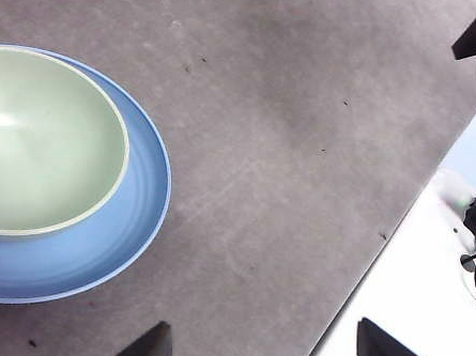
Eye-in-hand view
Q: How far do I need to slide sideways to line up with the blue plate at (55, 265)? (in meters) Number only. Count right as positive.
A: -0.131
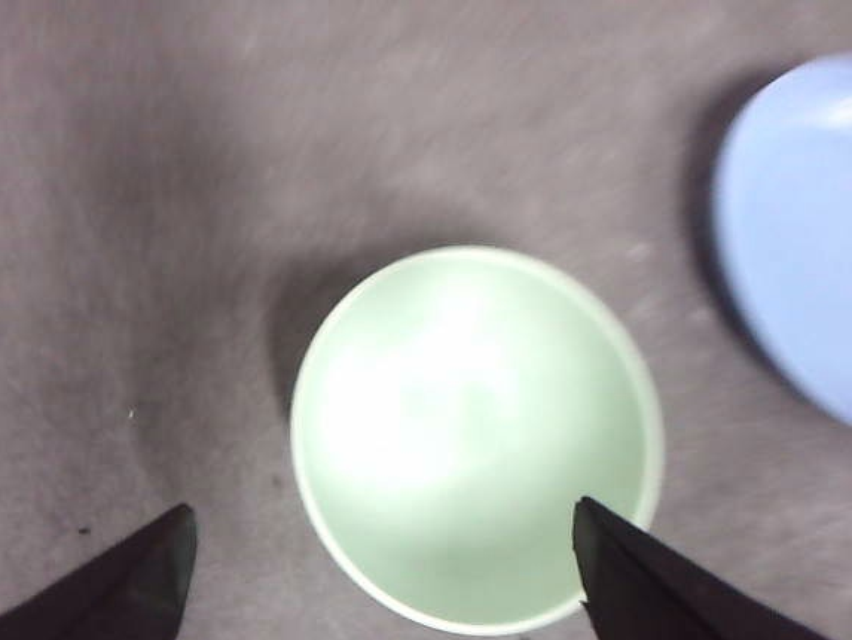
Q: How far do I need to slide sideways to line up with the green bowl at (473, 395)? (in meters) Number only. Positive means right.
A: +0.036
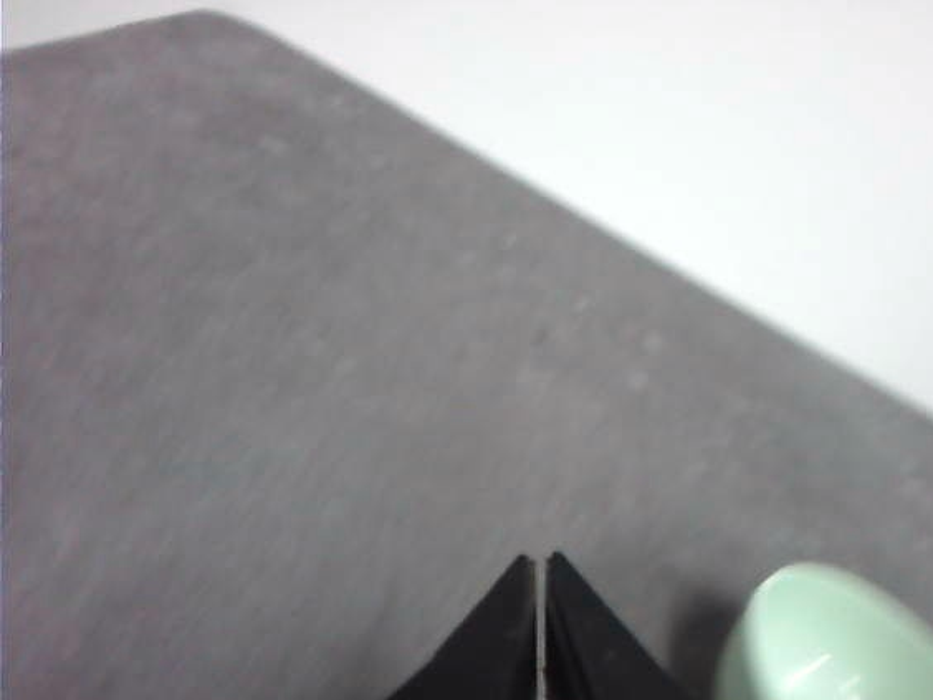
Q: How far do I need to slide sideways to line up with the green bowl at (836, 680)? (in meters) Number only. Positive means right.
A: +0.132
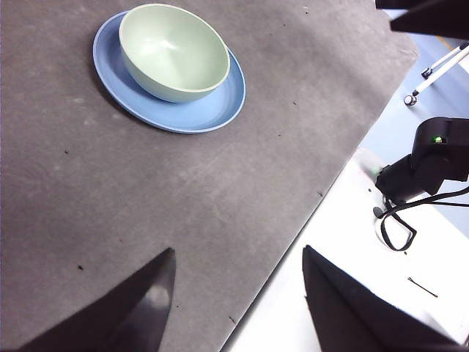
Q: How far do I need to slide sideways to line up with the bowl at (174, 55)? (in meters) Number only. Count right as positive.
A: -0.093
